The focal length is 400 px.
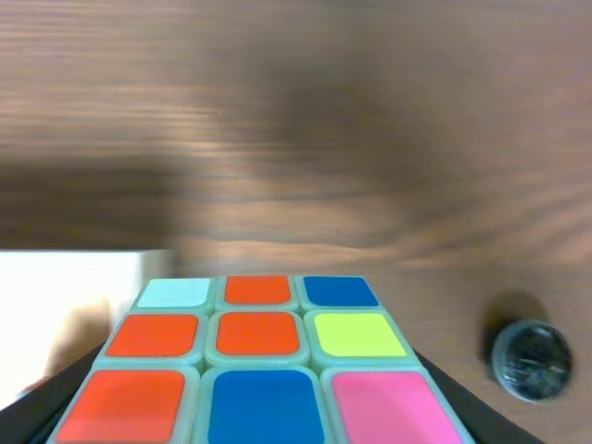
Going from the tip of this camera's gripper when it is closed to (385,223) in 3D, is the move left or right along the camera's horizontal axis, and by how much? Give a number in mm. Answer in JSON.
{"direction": "right", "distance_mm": 71}

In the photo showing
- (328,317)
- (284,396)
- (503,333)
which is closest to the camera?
(284,396)

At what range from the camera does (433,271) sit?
290mm

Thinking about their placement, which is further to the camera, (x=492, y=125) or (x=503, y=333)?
(x=492, y=125)

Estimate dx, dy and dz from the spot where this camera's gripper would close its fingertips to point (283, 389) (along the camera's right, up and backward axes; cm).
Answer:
(0.8, 0.9, 3.4)

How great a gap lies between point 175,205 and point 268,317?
0.200 m

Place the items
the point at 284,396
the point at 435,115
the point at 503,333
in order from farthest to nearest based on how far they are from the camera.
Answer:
the point at 435,115
the point at 503,333
the point at 284,396

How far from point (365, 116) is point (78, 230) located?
8.33 inches

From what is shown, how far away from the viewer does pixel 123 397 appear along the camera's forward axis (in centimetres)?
5.7

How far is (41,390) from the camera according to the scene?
0.197ft

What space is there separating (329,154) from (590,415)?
0.258 meters

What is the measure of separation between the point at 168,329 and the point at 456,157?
27.1 centimetres

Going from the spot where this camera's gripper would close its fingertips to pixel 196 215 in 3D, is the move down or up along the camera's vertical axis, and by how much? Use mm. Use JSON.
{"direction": "up", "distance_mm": 39}

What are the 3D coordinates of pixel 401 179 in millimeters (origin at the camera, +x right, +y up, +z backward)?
(73, 30, -290)

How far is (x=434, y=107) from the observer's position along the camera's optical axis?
297 mm

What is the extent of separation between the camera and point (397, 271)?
0.285 m

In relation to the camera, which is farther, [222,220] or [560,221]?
[560,221]

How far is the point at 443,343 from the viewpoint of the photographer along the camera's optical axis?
288 mm

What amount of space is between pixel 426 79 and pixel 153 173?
205 millimetres

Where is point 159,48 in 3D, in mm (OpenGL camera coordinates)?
(-94, 120, -266)

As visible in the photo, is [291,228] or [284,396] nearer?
[284,396]

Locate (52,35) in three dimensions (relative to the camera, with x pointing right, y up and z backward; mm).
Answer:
(-165, 127, -254)

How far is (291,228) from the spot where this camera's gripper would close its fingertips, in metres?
0.183

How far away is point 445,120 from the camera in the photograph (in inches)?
11.74

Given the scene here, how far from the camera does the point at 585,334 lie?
305mm

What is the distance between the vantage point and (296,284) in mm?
95

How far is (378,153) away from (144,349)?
0.246 meters
